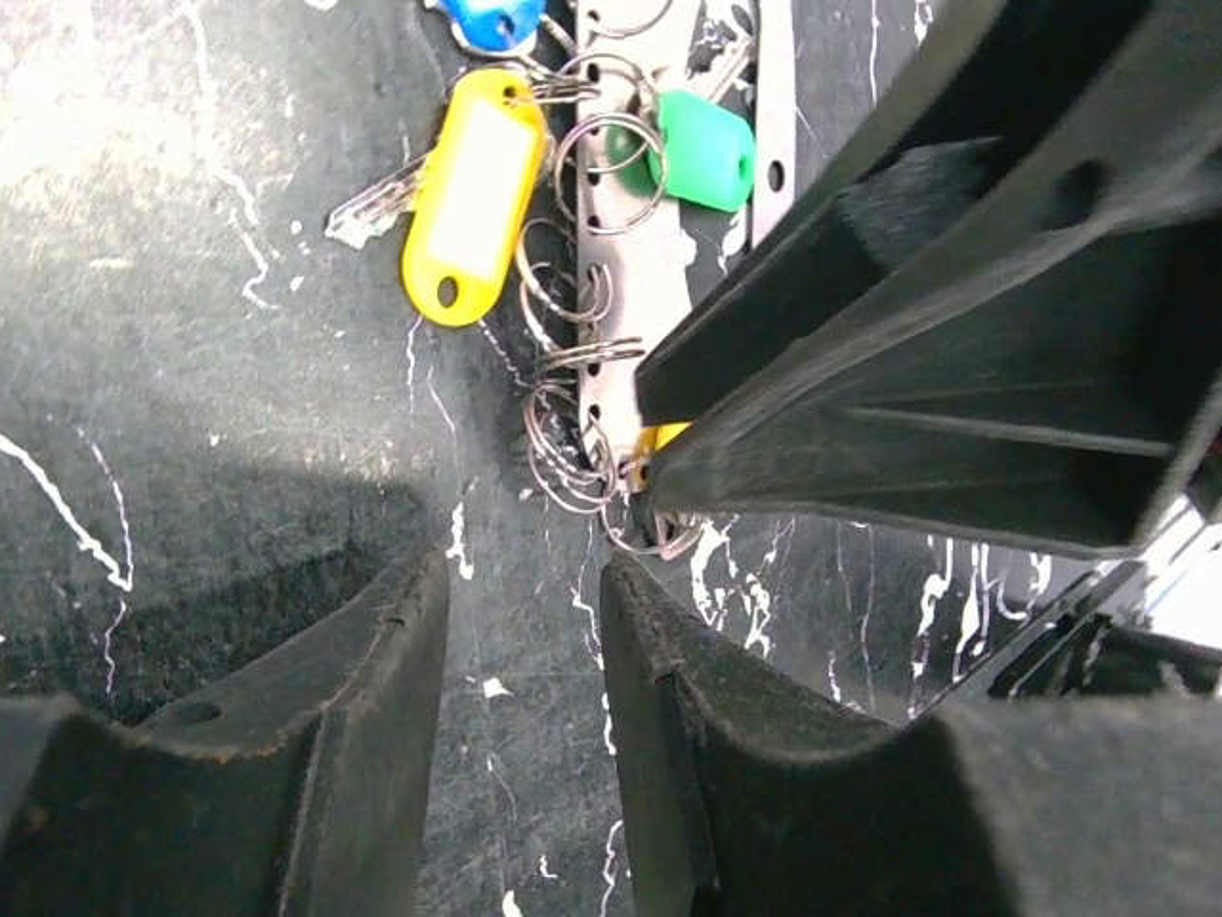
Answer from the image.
With the camera looking straight north, which compass direction, west or east, leads from the small yellow tag at 484,167 toward the green key at 707,138?
east
If the arms must not cross, with one working from the image's left and the other from its right, which object goes to the left arm, the green key at 707,138 or the small yellow tag at 484,167?
the small yellow tag
